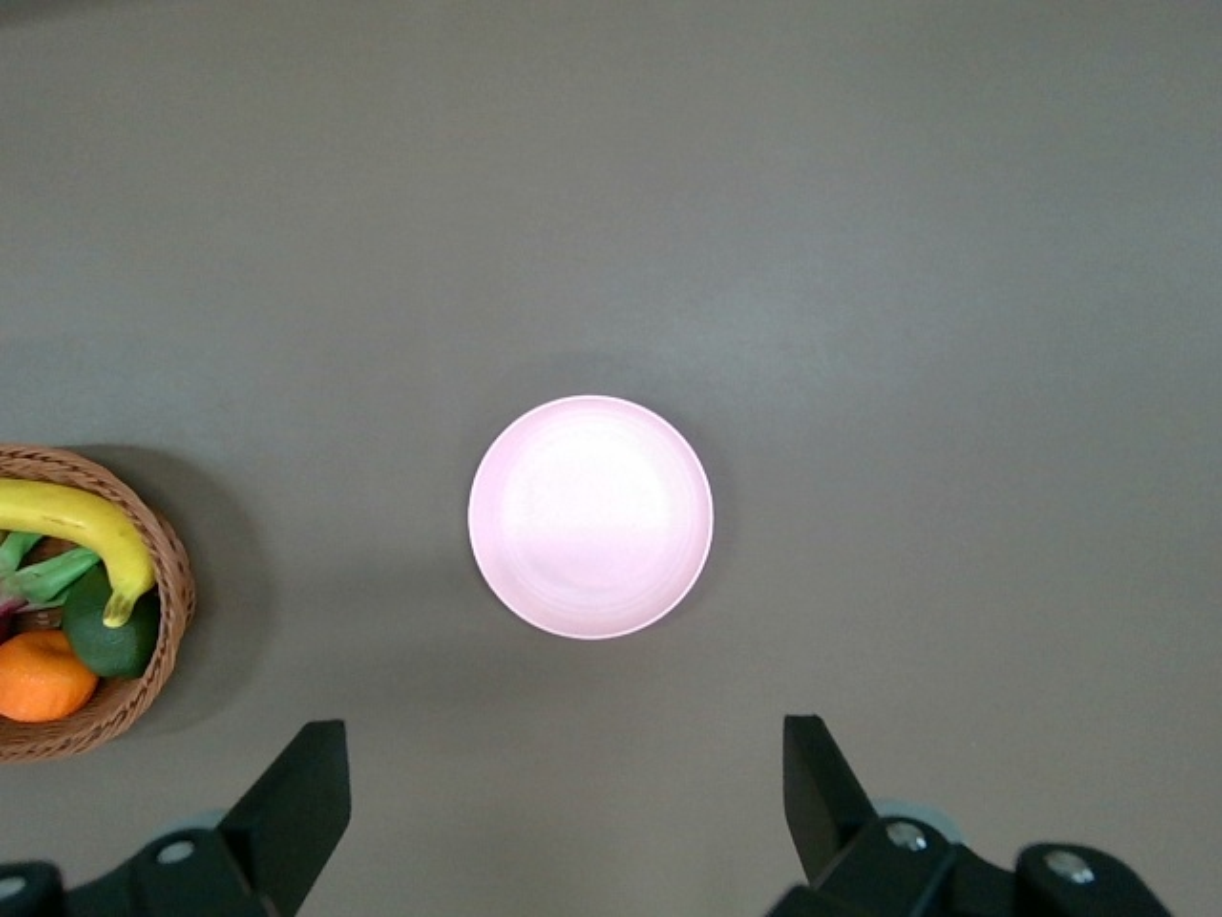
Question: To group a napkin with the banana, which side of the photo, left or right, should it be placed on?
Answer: Left

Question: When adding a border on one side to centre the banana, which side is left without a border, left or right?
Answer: Right

